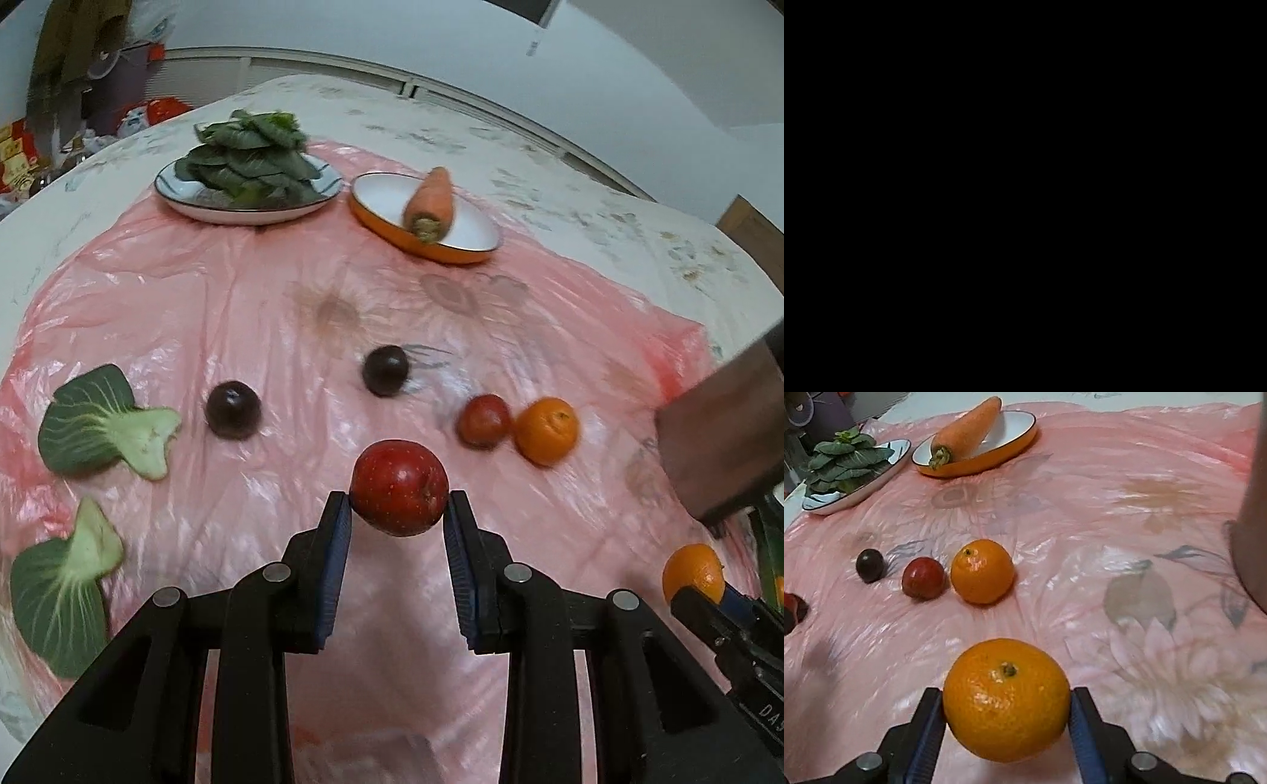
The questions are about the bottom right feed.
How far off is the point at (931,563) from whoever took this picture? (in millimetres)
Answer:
It's roughly 249 mm from the lens.
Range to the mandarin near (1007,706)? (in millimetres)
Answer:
Close to 97 mm.
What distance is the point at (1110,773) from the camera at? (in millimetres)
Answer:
About 68 mm.
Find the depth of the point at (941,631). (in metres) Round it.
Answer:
0.22 m or so.
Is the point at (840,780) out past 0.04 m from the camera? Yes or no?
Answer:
Yes
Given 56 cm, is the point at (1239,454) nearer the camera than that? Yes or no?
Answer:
Yes
